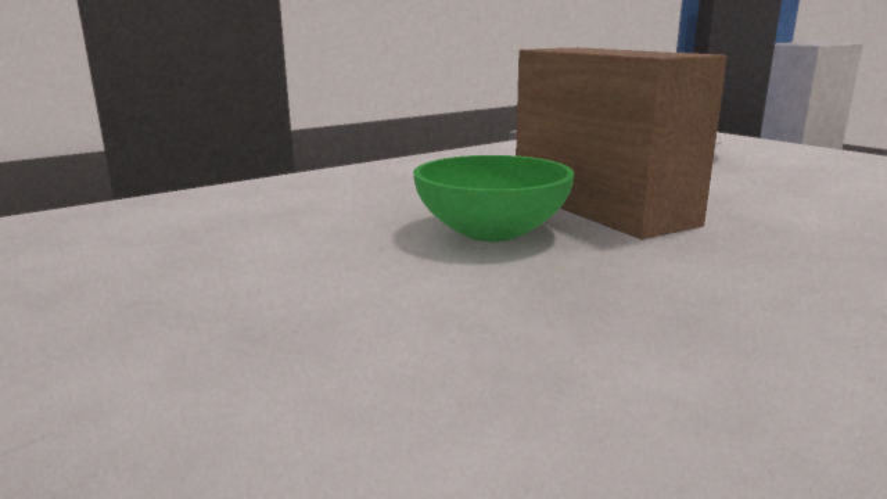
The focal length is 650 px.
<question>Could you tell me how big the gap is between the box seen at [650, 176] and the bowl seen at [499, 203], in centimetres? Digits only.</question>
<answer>2.0</answer>
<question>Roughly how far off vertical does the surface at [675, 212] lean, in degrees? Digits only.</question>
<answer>0</answer>
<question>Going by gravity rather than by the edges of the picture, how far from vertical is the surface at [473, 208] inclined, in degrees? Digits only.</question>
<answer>20</answer>
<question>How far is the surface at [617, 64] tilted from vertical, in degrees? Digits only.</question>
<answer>1</answer>
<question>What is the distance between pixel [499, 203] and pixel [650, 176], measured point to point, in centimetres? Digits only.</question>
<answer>8.9</answer>
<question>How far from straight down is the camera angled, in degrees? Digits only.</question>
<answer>70</answer>
